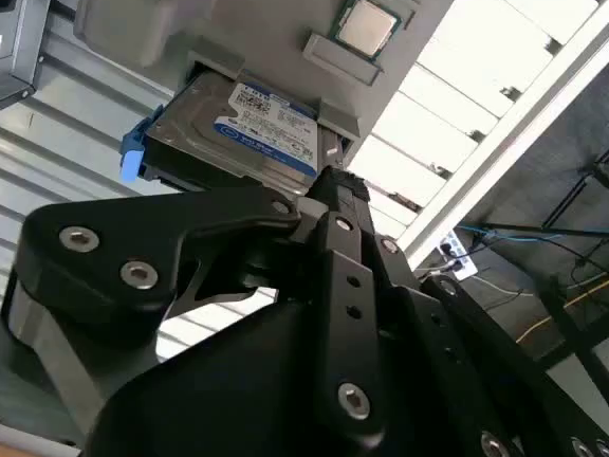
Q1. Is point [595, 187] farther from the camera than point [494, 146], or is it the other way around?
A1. Point [595, 187]

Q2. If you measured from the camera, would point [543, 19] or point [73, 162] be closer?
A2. Point [543, 19]

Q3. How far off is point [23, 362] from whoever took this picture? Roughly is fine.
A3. Around 82 millimeters

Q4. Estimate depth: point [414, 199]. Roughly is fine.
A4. Around 370 millimeters

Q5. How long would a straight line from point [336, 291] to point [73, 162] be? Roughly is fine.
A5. Around 349 millimeters

